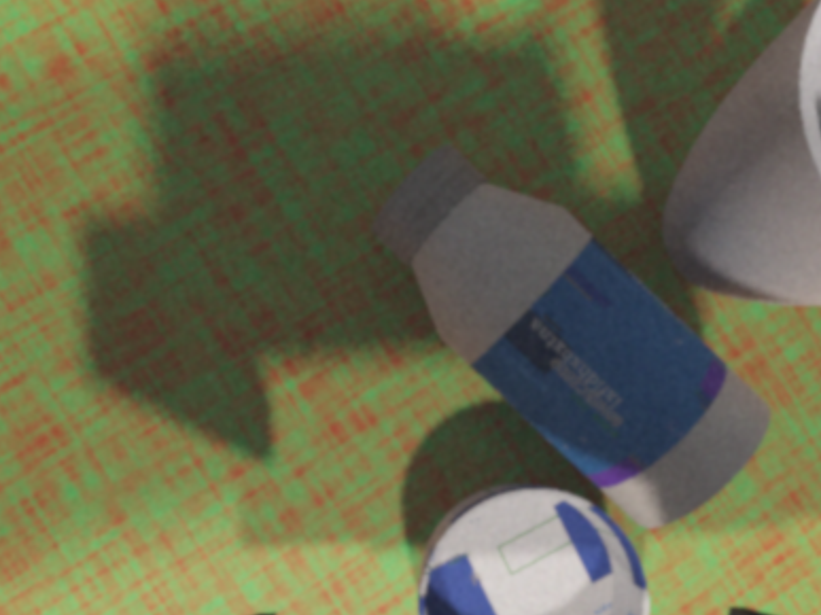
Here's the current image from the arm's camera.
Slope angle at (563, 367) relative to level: 29 deg
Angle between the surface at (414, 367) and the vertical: 90 deg
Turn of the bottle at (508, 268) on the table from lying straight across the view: 43 deg
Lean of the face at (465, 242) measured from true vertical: 60 deg
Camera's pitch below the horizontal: 81 deg
